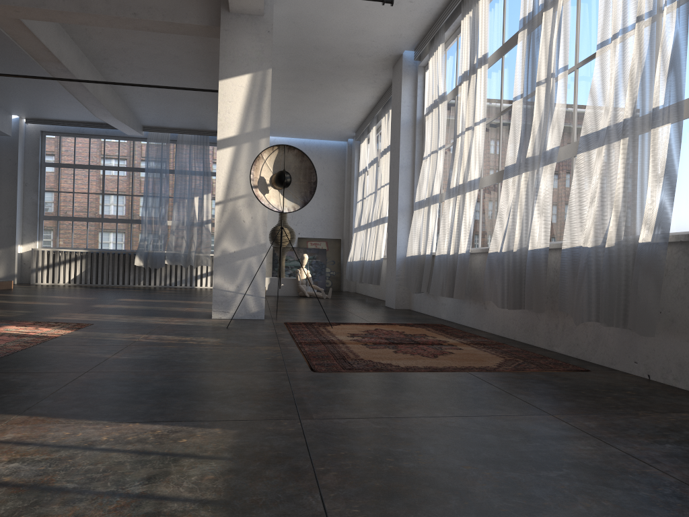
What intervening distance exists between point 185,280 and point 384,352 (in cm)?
1156

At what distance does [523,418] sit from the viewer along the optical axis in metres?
2.55

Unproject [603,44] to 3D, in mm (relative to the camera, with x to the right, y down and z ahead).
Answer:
(1634, -1589, 4177)

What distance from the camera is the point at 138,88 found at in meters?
11.5

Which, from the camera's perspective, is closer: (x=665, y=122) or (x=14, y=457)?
(x=14, y=457)

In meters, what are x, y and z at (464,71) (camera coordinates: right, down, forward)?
(1.11, -2.34, 6.97)

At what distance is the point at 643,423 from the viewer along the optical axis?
2.53 m

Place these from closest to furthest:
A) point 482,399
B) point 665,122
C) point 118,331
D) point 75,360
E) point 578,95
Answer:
point 482,399, point 665,122, point 75,360, point 578,95, point 118,331

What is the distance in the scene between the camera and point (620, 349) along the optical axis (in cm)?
391

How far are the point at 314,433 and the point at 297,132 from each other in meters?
13.5

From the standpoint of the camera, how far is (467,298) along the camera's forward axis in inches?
267

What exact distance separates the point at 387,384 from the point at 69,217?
45.5 ft

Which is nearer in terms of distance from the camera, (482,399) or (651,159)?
(482,399)

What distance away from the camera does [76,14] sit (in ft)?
21.8

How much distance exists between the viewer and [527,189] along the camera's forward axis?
5.00 m

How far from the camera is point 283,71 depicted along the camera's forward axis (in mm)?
10281

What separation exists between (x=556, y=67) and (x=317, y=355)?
2.98 meters

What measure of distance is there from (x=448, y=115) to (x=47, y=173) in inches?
437

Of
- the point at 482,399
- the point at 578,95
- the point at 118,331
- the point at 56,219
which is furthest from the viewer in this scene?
the point at 56,219

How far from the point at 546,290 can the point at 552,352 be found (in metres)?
0.53

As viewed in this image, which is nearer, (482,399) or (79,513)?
(79,513)

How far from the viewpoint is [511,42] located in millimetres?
6029

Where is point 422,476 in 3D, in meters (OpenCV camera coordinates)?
(0.16, 0.62, 1.80)
